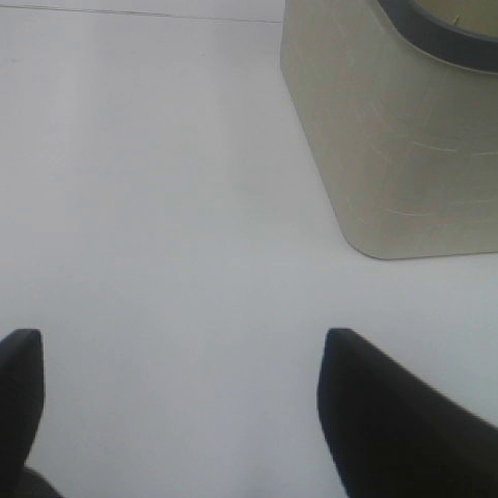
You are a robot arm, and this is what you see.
<question>How far in the gripper's pointing direction does the beige bin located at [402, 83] lie beyond the fingertips?</question>
<answer>21.6 cm from the fingertips.</answer>
<question>In which direction and by how much should the end effector translate sideways to align with the beige bin?</question>
<answer>Should be 13.4 cm to the right.</answer>
<question>Where is the beige bin vertically relative to where my hand is pointing, in the wrist camera image?</question>
<answer>A correction of 4.3 cm up.</answer>
